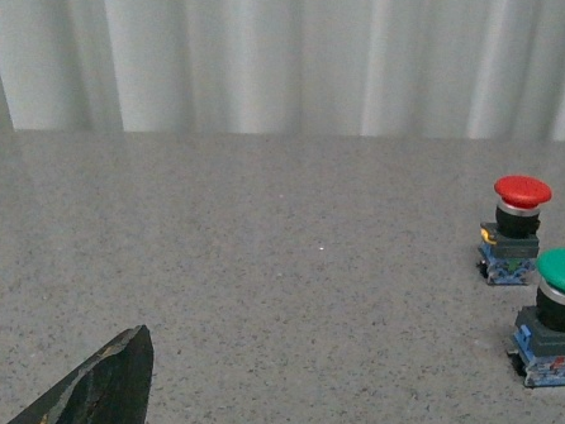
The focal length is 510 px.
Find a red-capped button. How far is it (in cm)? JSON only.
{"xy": [522, 191], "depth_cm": 34.3}
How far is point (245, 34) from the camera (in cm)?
59.9
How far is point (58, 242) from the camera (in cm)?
41.7
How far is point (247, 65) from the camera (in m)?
0.616
